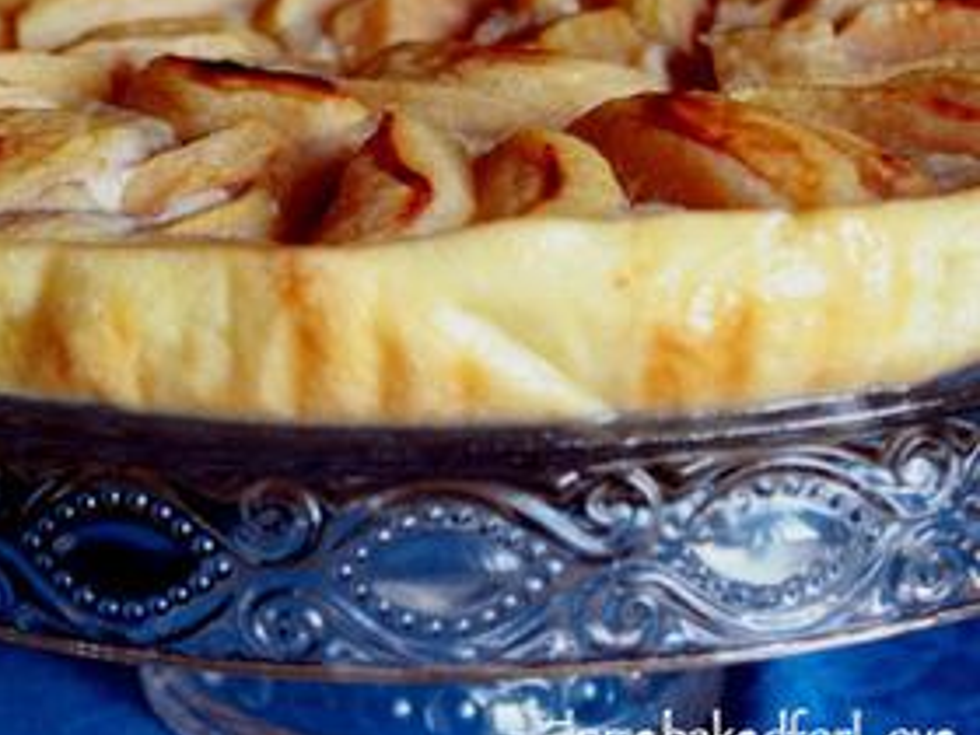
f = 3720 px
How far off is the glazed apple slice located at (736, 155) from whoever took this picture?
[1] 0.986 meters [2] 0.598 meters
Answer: [2]
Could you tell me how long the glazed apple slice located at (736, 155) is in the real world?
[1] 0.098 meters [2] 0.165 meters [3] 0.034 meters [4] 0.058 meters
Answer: [4]
